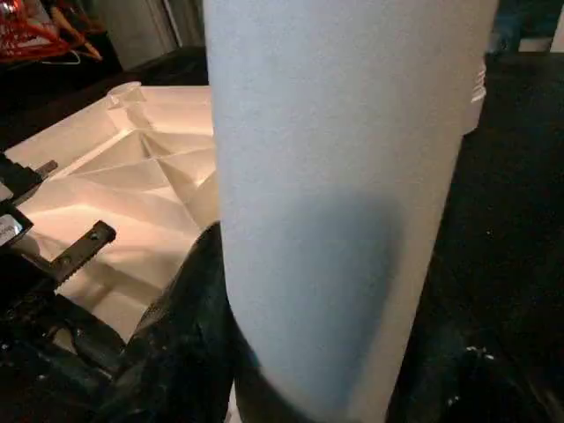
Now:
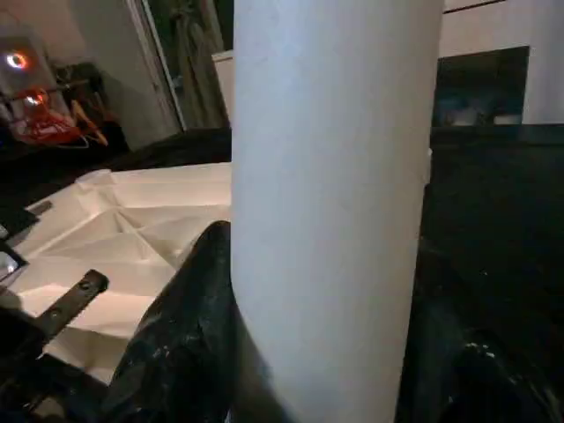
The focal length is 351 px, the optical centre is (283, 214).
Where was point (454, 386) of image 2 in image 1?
on the gripper
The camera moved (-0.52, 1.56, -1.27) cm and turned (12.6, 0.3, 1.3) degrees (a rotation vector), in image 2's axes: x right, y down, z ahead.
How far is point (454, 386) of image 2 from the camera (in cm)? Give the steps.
Match in image 1: it moves with the camera, so can't triangulate
Estimated depth ≈ 6.3 cm
